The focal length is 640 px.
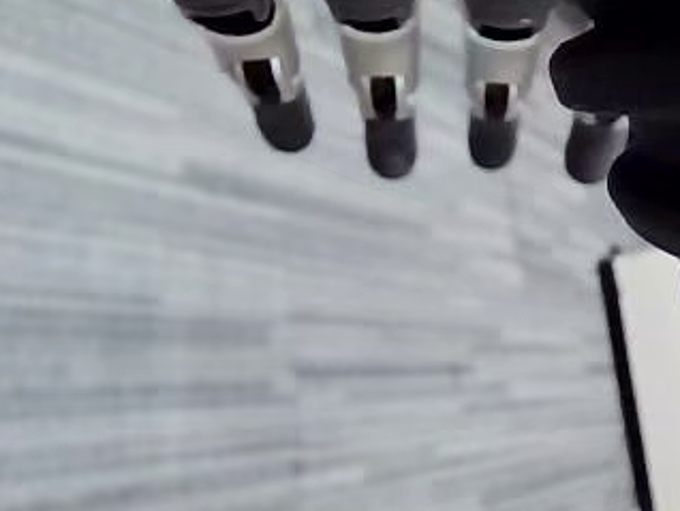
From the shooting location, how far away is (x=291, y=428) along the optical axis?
0.79m

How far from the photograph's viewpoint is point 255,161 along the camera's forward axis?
0.86 meters

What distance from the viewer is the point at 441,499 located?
93.2 centimetres

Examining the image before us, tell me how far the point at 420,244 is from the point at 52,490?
62.1cm

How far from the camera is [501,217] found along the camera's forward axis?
124.4 cm

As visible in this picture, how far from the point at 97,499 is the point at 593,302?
1143 millimetres

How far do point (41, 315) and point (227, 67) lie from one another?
0.55 meters

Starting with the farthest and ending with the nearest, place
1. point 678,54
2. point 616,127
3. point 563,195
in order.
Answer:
1. point 563,195
2. point 616,127
3. point 678,54

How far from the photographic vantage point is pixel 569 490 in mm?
1178

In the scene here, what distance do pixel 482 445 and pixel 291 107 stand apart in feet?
3.12

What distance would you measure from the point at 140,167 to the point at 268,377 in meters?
0.27

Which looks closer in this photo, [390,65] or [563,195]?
[390,65]

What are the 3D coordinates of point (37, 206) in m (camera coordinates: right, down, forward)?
(-0.275, -0.044, 0.662)

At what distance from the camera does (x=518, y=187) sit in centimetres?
132.4

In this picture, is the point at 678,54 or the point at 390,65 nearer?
the point at 678,54

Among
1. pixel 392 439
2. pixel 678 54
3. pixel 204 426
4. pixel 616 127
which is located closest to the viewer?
pixel 678 54

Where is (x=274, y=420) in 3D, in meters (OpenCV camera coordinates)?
(-0.074, 0.195, 0.779)

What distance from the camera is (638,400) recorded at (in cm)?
138.6

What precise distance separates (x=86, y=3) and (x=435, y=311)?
0.61 meters

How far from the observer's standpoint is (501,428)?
1.08 m

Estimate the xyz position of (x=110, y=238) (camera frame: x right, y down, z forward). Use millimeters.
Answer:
(-225, -16, 700)

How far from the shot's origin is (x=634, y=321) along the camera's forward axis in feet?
4.65

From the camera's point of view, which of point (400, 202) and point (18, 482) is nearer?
point (18, 482)
